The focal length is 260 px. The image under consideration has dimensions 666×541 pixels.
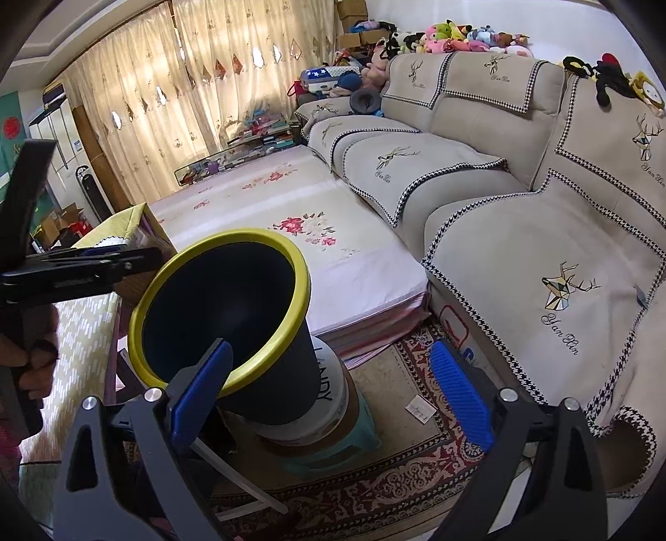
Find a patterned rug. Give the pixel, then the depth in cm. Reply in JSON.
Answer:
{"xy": [416, 470], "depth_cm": 55.7}

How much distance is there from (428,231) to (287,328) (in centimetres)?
61.8

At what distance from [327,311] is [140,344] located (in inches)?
24.19

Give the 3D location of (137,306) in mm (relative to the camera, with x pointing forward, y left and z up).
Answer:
(258, 247, -44)

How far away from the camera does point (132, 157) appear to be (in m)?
1.931

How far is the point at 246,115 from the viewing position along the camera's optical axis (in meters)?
2.237

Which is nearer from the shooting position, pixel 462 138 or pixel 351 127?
pixel 462 138

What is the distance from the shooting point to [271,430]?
0.370m

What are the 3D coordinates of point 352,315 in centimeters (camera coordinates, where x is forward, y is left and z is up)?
(77.4, -6.7, -13.0)

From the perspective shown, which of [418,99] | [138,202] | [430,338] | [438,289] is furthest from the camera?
[138,202]

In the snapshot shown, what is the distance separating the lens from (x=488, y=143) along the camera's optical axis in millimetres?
881

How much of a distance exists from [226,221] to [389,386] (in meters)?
1.196

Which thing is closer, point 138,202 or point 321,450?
point 321,450

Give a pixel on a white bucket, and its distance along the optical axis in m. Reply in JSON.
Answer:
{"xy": [333, 403], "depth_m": 0.393}

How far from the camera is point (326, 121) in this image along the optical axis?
1.559 meters

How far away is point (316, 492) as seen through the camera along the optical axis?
0.556 m

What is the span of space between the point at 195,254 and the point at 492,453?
37.5 centimetres

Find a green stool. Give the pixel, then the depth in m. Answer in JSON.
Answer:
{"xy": [362, 436], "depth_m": 0.480}

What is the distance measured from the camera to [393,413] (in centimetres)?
70.6

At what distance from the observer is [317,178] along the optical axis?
1.552 meters
